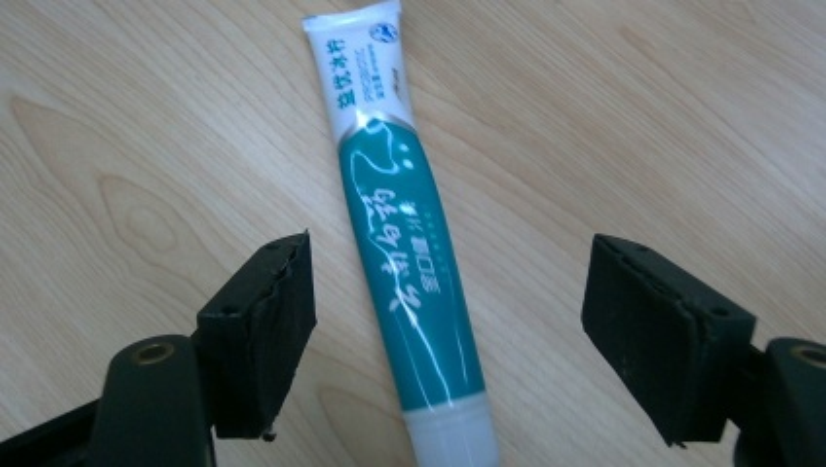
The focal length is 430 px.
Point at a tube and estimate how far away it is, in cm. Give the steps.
Pixel: (406, 242)
Opposite edges: (358, 251), (446, 231)
Size in pixels = sqrt((446 - 358)^2 + (251 - 231)^2) = 90 px
Real size: about 3.3 cm
Depth = focal length * real size / size in pixels = 430 * 3.3 / 90 = 15.8 cm
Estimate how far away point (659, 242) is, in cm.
18.4
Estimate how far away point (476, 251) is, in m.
0.177
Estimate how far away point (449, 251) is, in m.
0.157
